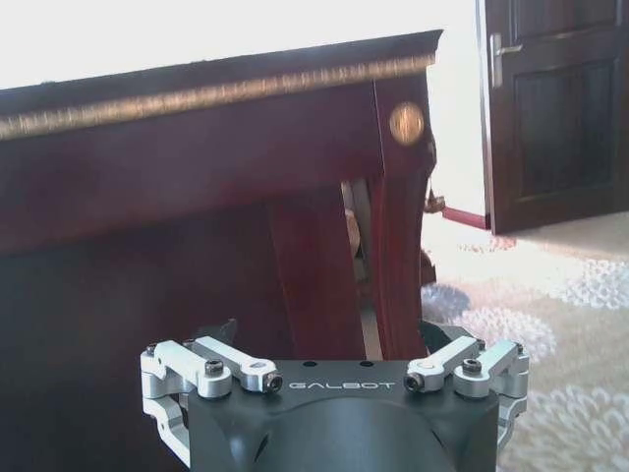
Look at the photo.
the surface at (392,296) → the surface at (575,112) length: 191.0 cm
the surface at (410,233) distance from viewpoint: 54.6 cm
the surface at (231,85) camera depth: 39.6 cm
estimated depth of the surface at (392,296): 58.9 cm
